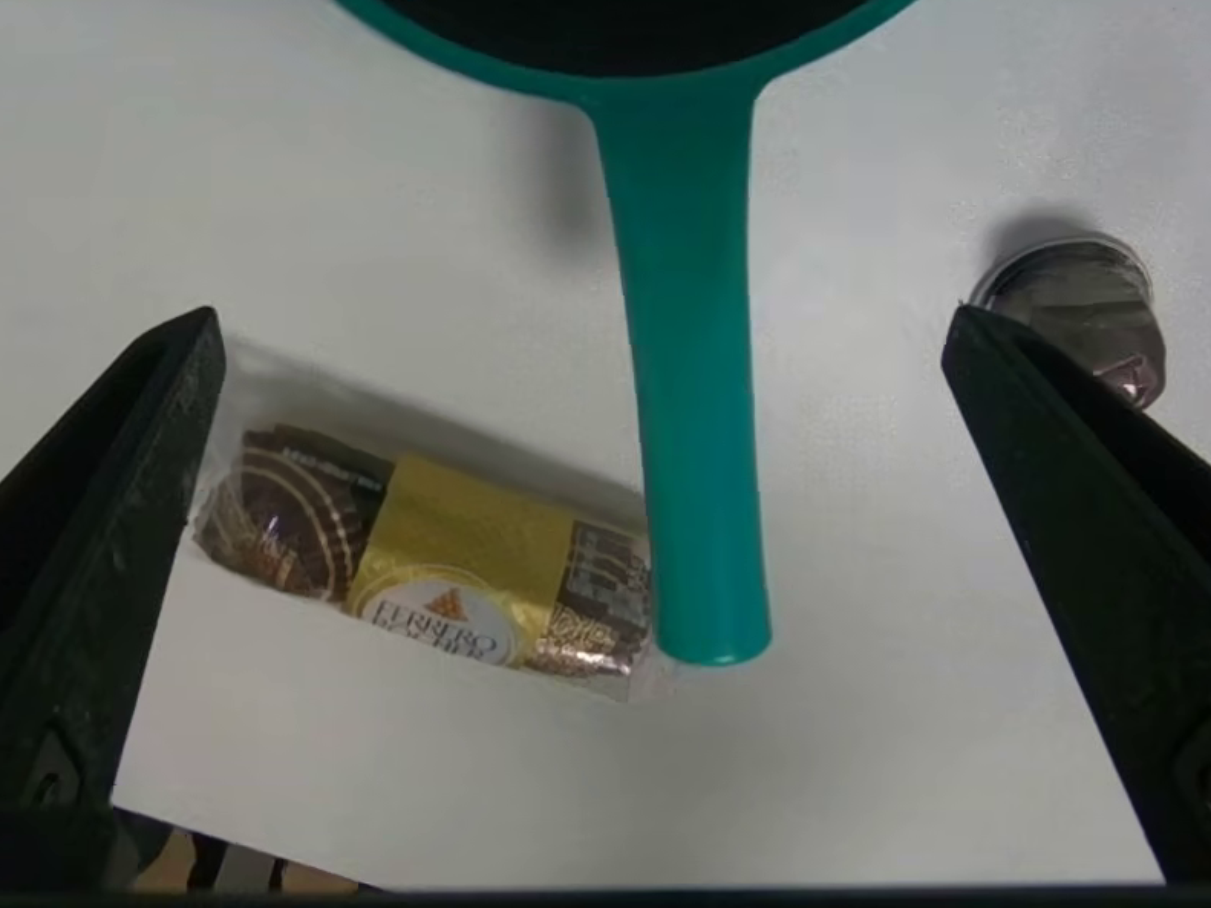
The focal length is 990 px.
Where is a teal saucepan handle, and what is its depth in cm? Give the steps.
Location: (671, 137)
Endpoints: (671, 95), (687, 660)
Size in the image = √((687 − 671)² + (660 − 95)²) = 565 px
Actual size ≈ 8.2 cm
Distance from the camera = focal length × actual size ÷ size in the image = 990 × 8.2 ÷ 565 = 14.4 cm
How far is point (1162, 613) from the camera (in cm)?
8.3
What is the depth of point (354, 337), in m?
0.22
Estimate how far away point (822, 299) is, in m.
0.21
